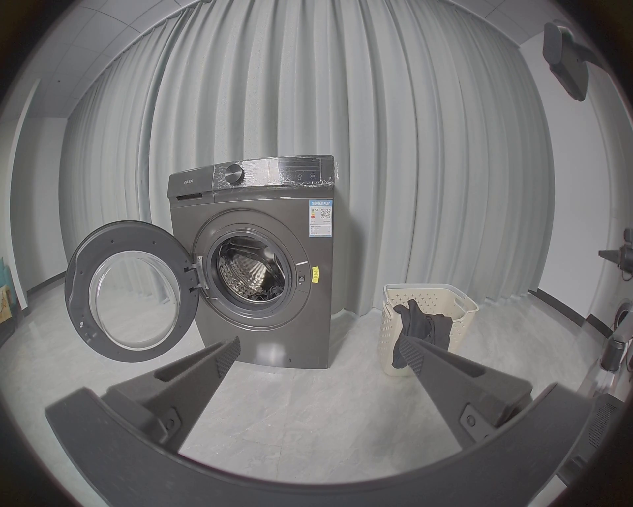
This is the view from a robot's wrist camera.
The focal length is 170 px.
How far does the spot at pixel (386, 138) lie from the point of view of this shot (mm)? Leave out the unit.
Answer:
829
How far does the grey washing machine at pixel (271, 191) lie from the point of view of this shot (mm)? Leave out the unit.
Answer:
475
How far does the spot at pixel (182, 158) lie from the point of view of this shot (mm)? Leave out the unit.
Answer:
838
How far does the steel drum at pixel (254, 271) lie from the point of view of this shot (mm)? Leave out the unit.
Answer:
885
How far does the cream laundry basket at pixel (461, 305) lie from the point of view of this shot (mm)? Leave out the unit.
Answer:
620
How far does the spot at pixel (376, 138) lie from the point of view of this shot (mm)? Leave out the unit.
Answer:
768
